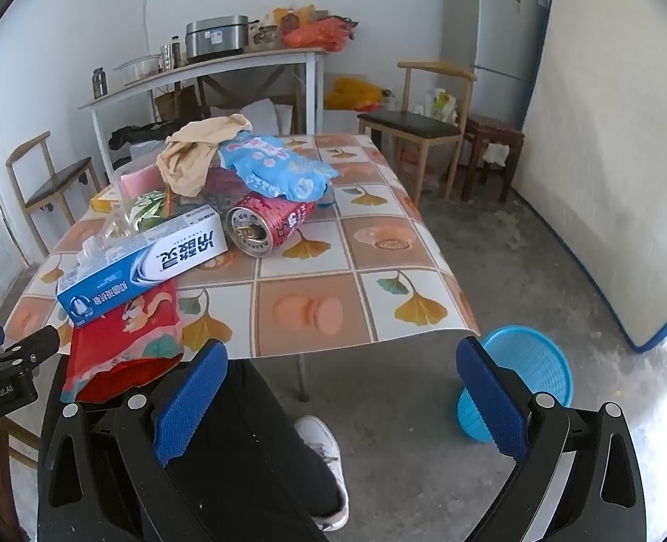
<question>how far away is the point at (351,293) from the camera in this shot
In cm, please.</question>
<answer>The z-distance from the camera to the point at (351,293) is 25.4 cm.</answer>
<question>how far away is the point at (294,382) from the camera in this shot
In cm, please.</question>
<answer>The z-distance from the camera to the point at (294,382) is 68.4 cm.</answer>
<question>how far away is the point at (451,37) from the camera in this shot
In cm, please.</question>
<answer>The z-distance from the camera to the point at (451,37) is 134.7 cm.</answer>
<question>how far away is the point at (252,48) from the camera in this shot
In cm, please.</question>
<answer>The z-distance from the camera to the point at (252,48) is 76.1 cm.</answer>
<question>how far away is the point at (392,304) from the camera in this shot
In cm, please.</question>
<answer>The z-distance from the camera to the point at (392,304) is 24.5 cm.</answer>
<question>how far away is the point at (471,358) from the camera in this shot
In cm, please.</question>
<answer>The z-distance from the camera to the point at (471,358) is 9.4 cm.</answer>
